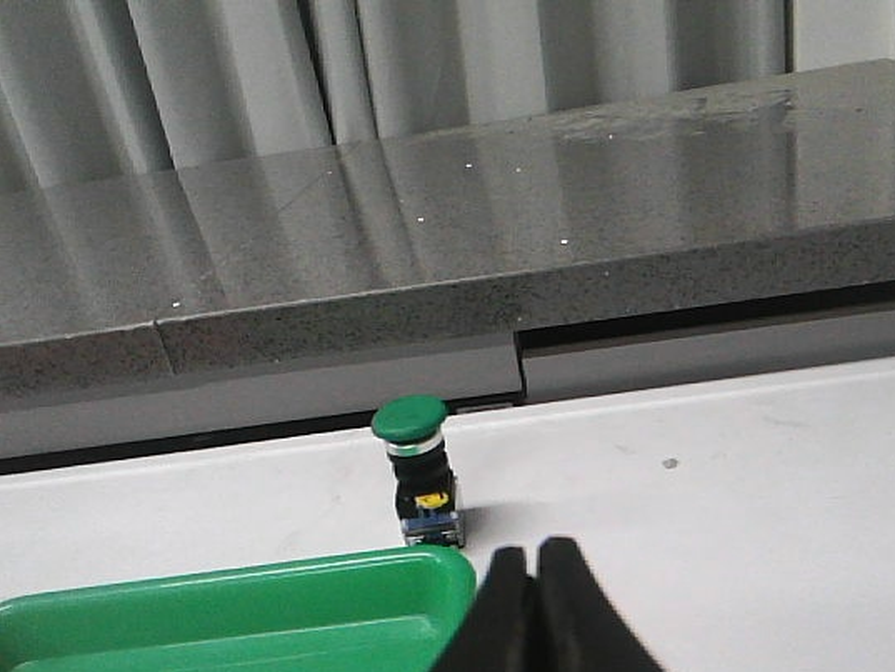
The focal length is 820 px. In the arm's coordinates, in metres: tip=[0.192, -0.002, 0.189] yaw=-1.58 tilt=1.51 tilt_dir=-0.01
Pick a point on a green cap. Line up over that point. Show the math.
Green cap: at (410, 417)
Spot straight below the gripper: below the image
Error right in the image: about -0.076 m
Error up in the image: about 0.270 m
Image right, in the arm's axes = (cos(yaw), sin(yaw)) = (cos(-1.58), sin(-1.58)) = (-0.009, -1.000)
Image up, in the arm's axes = (-sin(yaw), cos(yaw)) = (1.000, -0.009)
Move = error right * image right + error up * image up = -0.076 * (-0.009, -1.000) + 0.270 * (1.000, -0.009) = (0.271, 0.074) m
New position = tip + move = (0.192, -0.002) + (0.271, 0.074) = (0.463, 0.072) m
Distance to move = sqrt(0.271^2 + 0.074^2) = 0.281 m
Already lined up (within 0.02 m)? 0.281 >= 0.02, so no
